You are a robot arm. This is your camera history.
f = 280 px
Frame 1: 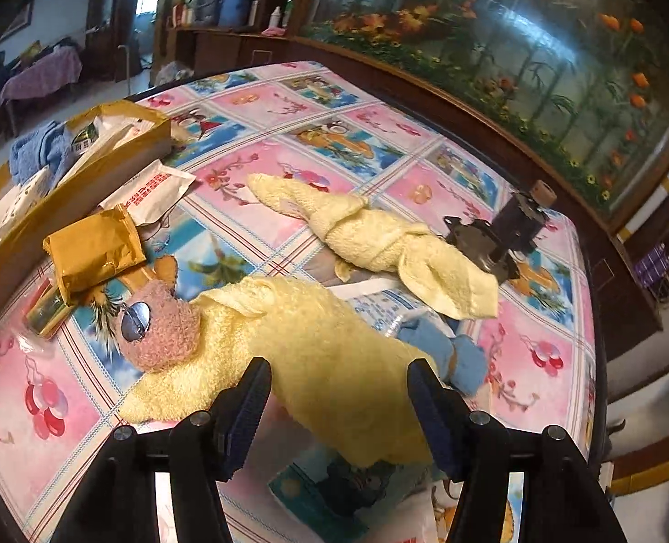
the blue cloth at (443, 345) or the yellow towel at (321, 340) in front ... The yellow towel.
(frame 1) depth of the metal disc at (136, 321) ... 4.8 inches.
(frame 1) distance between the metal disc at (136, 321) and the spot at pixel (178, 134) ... 10.4 inches.
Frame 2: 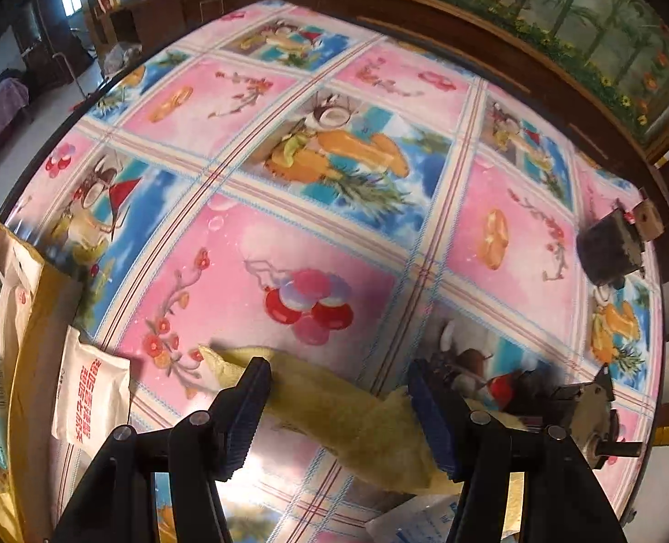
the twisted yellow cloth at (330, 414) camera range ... 4.2 inches.
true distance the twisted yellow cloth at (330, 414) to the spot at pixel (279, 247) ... 3.7 inches.
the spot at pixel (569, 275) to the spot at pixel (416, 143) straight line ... 6.8 inches.
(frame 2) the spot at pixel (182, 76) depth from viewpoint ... 8.4 inches.
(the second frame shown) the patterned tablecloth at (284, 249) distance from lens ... 6.2 inches.
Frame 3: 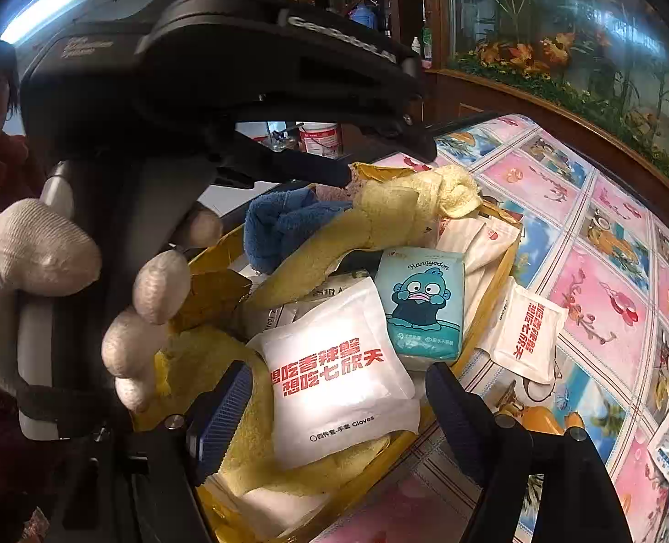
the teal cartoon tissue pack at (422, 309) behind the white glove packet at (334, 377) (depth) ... 1.0 inches.
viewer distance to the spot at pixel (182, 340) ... 5.6 inches.
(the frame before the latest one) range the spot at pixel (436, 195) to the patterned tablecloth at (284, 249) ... 4.4 inches.
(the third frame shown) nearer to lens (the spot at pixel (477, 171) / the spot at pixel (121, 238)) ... The spot at pixel (121, 238).
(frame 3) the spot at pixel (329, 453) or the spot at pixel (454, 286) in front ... The spot at pixel (329, 453).
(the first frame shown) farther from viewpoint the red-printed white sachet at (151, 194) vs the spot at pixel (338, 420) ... The red-printed white sachet at (151, 194).
